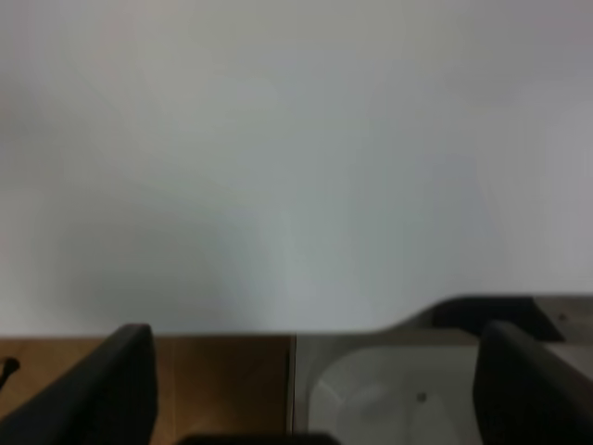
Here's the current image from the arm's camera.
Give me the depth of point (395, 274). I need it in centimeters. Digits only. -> 33.8
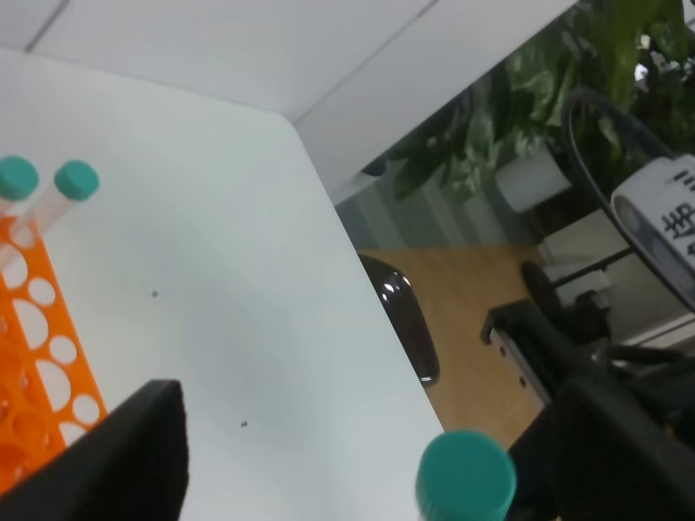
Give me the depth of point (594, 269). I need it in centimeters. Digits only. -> 426.1
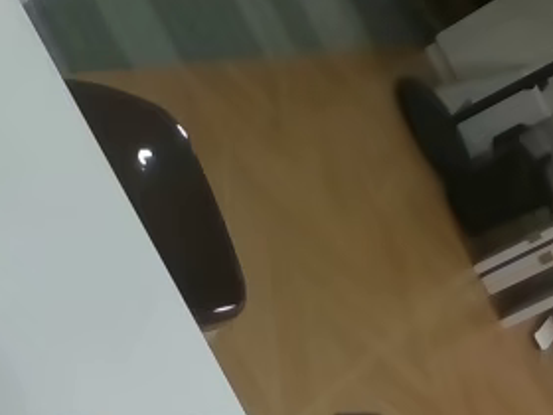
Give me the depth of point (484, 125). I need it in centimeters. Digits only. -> 450.0
